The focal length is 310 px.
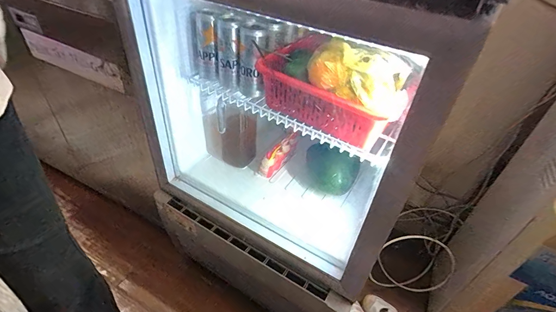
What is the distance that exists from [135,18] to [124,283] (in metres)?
0.826

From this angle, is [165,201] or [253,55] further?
[165,201]

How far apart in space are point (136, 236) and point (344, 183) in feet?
2.642

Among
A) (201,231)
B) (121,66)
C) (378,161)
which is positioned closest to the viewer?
(378,161)

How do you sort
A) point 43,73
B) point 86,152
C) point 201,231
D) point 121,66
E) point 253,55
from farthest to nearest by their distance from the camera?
point 86,152 → point 43,73 → point 201,231 → point 121,66 → point 253,55

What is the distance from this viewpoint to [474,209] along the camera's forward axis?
1021mm

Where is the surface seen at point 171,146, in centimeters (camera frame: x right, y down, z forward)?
(-26.6, -2.4, 77.1)

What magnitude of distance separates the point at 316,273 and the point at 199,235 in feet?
1.078

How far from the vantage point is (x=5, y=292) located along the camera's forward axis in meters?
0.970

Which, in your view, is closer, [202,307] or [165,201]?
[165,201]

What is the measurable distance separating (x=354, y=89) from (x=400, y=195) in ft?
2.778

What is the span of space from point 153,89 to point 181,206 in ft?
1.079

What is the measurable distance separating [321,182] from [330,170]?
4.6cm

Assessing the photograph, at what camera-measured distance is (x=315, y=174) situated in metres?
0.790

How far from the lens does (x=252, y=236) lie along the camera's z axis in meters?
0.722

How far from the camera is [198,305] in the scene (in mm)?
974

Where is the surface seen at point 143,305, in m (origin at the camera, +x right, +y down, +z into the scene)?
(-0.416, 0.463, 0.956)

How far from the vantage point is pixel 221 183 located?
1.078 meters

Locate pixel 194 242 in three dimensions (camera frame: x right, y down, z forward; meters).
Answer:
(-0.233, 0.241, 0.860)

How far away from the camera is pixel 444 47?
361 mm

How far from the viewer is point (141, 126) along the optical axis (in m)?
0.778

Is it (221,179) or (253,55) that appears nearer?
(253,55)

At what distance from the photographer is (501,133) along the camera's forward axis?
3.917 feet
